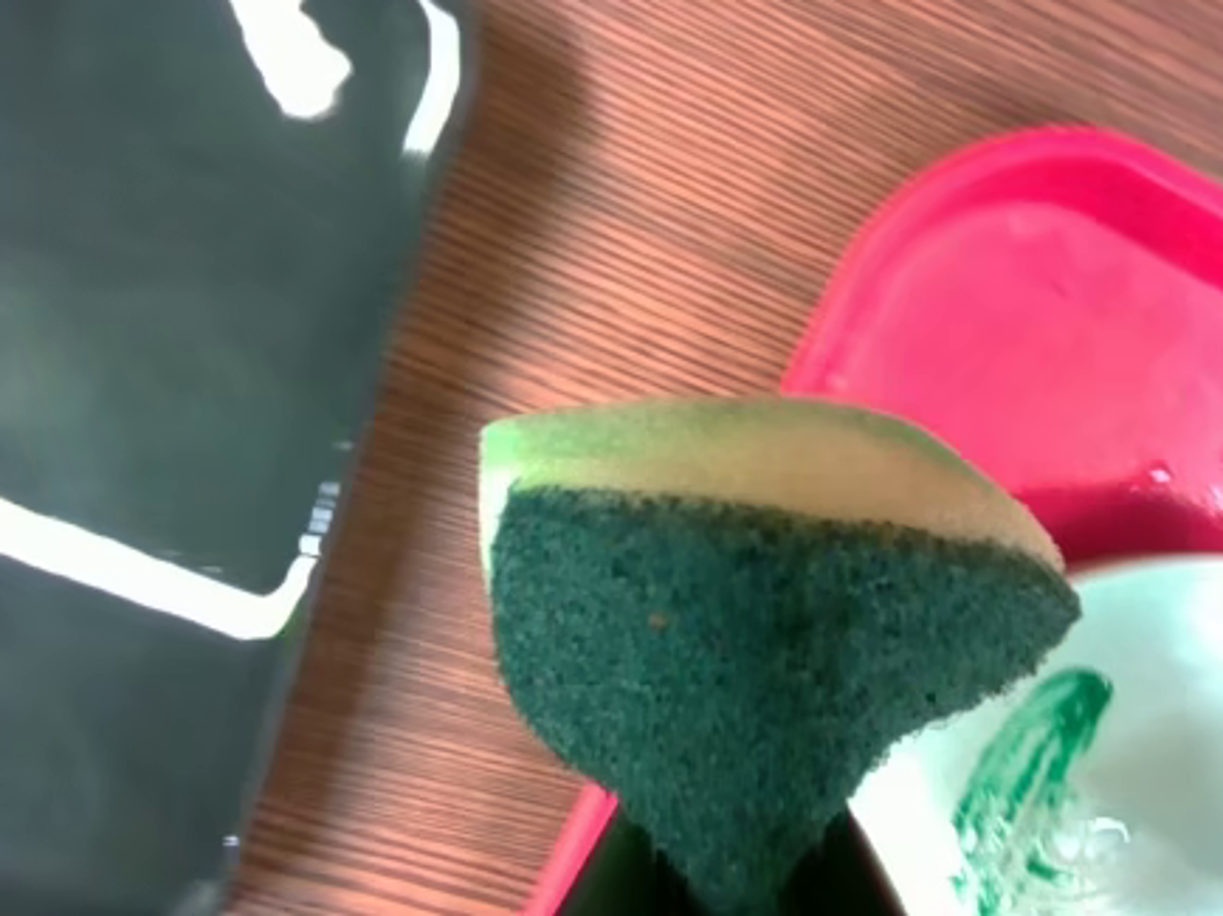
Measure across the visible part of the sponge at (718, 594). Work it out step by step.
Real size: about 4.0 cm
Edge pixels: (567, 759), (882, 417)
Size in pixels = sqrt((882 - 567)^2 + (759 - 417)^2) = 465 px
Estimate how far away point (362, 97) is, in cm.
17.6
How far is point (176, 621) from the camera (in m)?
0.208
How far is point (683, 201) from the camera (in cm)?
19.2
